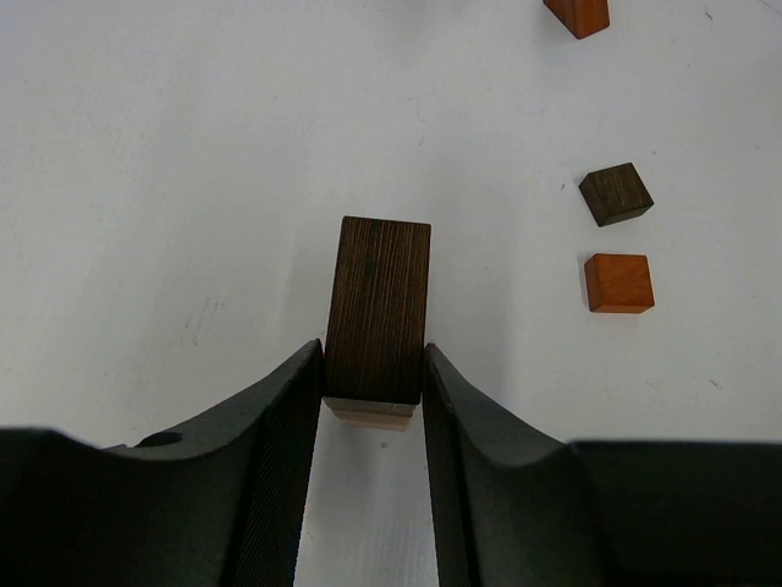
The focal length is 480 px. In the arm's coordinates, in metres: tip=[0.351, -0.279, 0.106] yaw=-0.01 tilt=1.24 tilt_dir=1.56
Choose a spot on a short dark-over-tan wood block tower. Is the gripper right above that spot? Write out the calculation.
Short dark-over-tan wood block tower: at (381, 275)
Where the gripper would land: (370, 353)
Gap right in the image ≈ 0.003 m
Gap up in the image ≈ 0.023 m
Image right, in the arm's axes = (cos(yaw), sin(yaw)) = (cos(-0.01), sin(-0.01)) = (1.000, -0.010)
Image up, in the arm's axes = (-sin(yaw), cos(yaw)) = (0.010, 1.000)
Move = gap right × image right + gap up × image up = 0.003 × (1.000, -0.010) + 0.023 × (0.010, 1.000) = (0.003, 0.023) m
Target = tip + move = (0.351, -0.279) + (0.003, 0.023) = (0.354, -0.256) m
Distance to move = √(0.003² + 0.023²) = 0.023 m
Lined up (within 0.02 m)? 0.023 ≥ 0.02, so no
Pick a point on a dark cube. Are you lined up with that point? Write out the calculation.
Dark cube: at (615, 192)
Where the gripper would land: (370, 353)
Gap right in the image ≈ 0.135 m
Gap up in the image ≈ 0.118 m
Image right, in the arm's axes = (cos(yaw), sin(yaw)) = (cos(-0.01), sin(-0.01)) = (1.000, -0.010)
Image up, in the arm's axes = (-sin(yaw), cos(yaw)) = (0.010, 1.000)
Move = gap right × image right + gap up × image up = 0.135 × (1.000, -0.010) + 0.118 × (0.010, 1.000) = (0.136, 0.117) m
Target = tip + move = (0.351, -0.279) + (0.136, 0.117) = (0.487, -0.162) m
Distance to move = √(0.136² + 0.117²) = 0.179 m
Lined up (within 0.02 m)? 0.179 ≥ 0.02, so no
